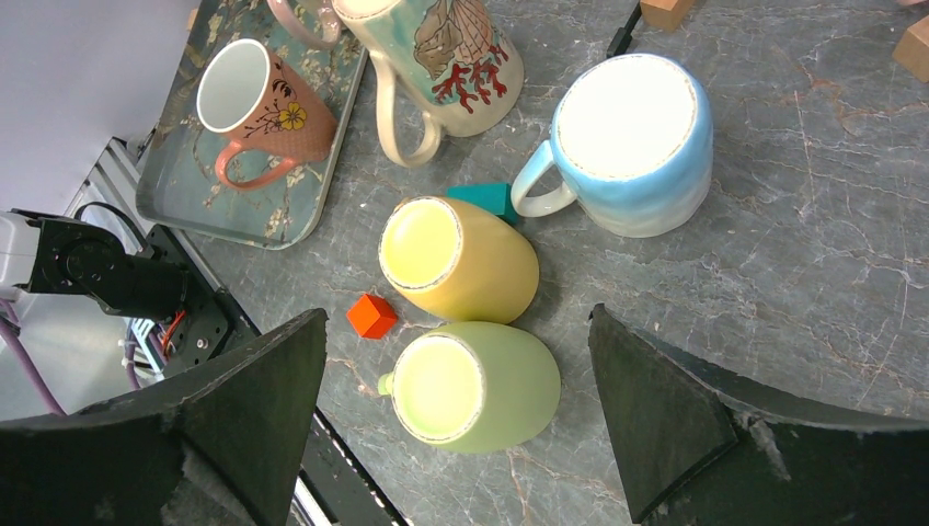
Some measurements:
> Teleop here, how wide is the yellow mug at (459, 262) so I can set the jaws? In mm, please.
70 mm
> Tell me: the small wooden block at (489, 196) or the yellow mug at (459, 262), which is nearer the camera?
The yellow mug
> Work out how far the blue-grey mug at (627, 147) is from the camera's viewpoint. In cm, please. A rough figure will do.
24 cm
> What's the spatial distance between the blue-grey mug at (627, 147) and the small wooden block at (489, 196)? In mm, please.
123 mm
